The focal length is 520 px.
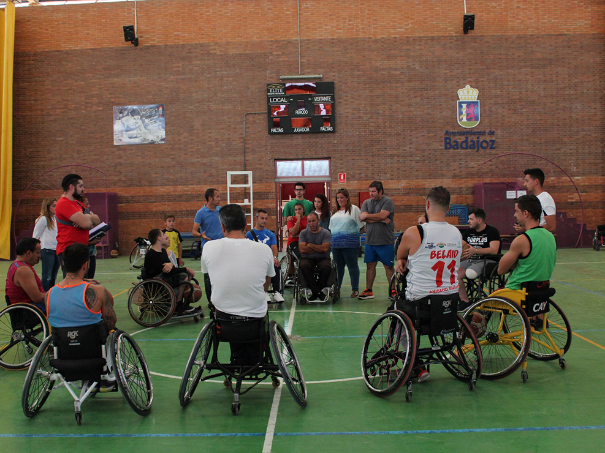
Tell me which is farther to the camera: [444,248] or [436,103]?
[436,103]

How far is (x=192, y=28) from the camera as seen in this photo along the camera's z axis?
15.3m

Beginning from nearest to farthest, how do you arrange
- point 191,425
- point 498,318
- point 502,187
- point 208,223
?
1. point 191,425
2. point 498,318
3. point 208,223
4. point 502,187

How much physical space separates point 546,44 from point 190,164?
10854 mm

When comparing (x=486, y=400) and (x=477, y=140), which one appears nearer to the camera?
(x=486, y=400)

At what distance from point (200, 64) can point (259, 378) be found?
516 inches

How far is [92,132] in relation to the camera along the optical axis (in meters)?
15.4

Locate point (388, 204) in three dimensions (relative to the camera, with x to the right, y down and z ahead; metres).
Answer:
(1.21, -0.31, 7.37)

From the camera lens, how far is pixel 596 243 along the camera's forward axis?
559 inches

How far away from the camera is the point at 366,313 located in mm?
6702

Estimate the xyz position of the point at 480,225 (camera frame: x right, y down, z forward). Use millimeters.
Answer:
(2159, -11, 6429)

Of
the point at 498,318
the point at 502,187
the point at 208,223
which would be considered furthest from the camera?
the point at 502,187

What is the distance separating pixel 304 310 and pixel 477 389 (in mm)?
3395

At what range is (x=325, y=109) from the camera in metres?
15.2

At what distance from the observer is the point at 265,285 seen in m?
3.63

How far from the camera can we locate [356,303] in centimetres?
743

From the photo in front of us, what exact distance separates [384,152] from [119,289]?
8985 mm

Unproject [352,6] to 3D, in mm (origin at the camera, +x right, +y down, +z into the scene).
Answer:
(1451, -6385, 15212)

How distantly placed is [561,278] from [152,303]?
715cm

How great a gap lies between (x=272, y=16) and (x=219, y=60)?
6.55ft

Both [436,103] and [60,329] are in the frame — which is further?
[436,103]

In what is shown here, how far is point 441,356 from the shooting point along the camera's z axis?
13.3 ft

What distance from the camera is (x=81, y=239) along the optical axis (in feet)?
17.3
